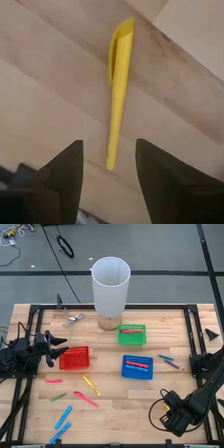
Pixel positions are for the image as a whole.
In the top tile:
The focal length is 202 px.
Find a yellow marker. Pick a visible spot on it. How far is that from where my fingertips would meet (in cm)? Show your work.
Where the fingertips would meet: pixel (110, 147), depth ≈ 10.9 cm
Yellow marker: pixel (119, 87), depth ≈ 16.8 cm
Ahead = object depth - fingertip depth = 16.8 - 10.9 = 5.9 cm
Right of the fingertips ≈ 1.3 cm
Down from the fingertips ≈ -4.0 cm
Distance = √(ahead² + right² + down²) = √(5.9² + 1.3² + (-4.0)²) = 7.2 cm
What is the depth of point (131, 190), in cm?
22.5
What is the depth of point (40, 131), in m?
0.199
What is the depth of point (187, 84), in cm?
17.7
